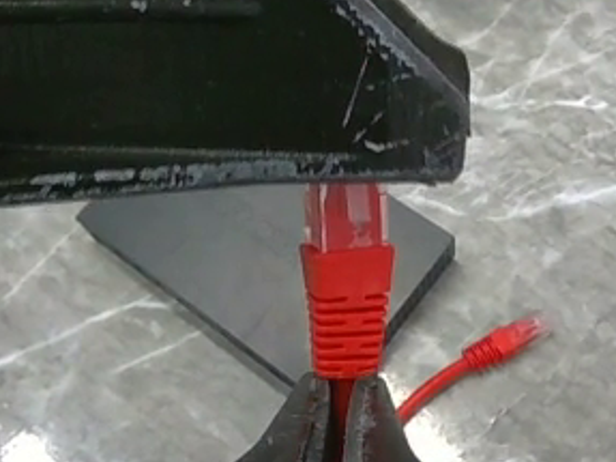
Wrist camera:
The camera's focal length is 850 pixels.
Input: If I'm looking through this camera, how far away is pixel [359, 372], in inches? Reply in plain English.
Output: The scene depth at pixel [359, 372] is 5.4 inches.
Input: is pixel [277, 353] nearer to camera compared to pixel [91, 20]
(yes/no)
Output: no
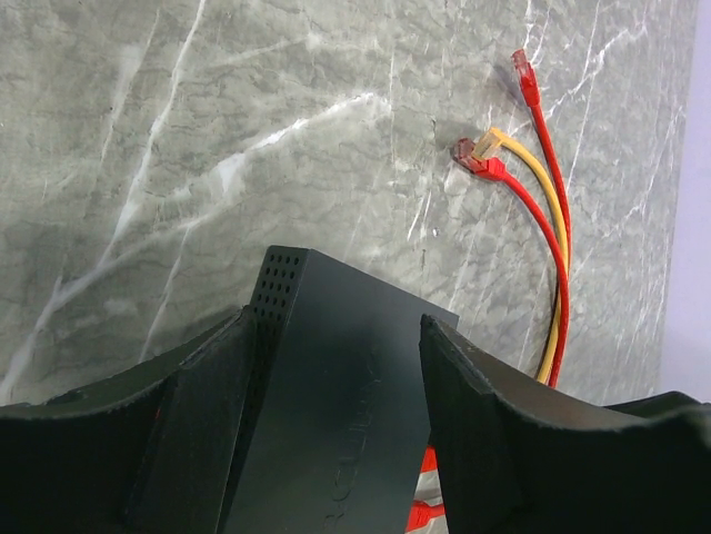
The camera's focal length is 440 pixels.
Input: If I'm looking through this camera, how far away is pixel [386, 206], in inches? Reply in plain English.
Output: The scene depth at pixel [386, 206] is 8.1 inches.
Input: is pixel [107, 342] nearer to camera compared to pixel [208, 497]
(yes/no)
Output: no
